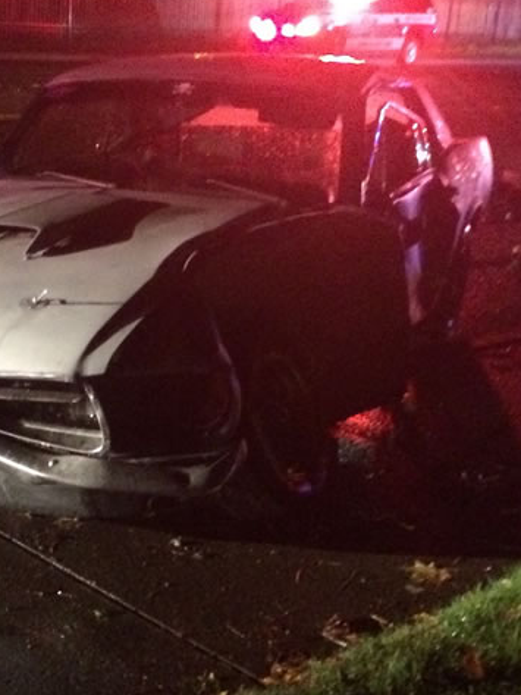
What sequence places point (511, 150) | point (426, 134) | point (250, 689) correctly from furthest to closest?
point (511, 150), point (426, 134), point (250, 689)

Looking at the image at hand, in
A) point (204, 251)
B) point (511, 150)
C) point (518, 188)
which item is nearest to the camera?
point (204, 251)

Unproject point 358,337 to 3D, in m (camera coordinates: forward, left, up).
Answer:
(6.19, -0.42, 0.04)

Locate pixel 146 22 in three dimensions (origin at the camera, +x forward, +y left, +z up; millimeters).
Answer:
(40741, 3281, 9238)

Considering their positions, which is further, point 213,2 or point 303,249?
point 213,2

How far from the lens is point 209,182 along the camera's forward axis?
635 centimetres

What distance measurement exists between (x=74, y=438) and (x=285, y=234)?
4.73 feet

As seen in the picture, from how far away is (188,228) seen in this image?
554 cm

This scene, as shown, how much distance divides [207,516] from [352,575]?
0.67m

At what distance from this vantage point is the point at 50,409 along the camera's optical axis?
15.8 feet

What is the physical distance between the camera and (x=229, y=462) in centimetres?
497

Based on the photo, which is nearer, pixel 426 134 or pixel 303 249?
pixel 303 249

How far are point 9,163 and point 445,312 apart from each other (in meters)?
2.65

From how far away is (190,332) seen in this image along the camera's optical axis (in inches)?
197

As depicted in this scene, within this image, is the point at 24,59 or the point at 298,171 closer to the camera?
the point at 298,171

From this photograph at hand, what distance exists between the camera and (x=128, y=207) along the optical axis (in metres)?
5.87

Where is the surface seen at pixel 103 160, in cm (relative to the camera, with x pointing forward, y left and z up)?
(666, 74, 87)

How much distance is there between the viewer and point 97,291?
497 centimetres

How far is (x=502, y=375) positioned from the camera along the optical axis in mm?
8116

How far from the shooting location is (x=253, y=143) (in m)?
6.54

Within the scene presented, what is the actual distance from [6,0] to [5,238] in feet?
110

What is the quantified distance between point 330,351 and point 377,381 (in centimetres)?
47

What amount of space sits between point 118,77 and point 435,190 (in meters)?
1.86
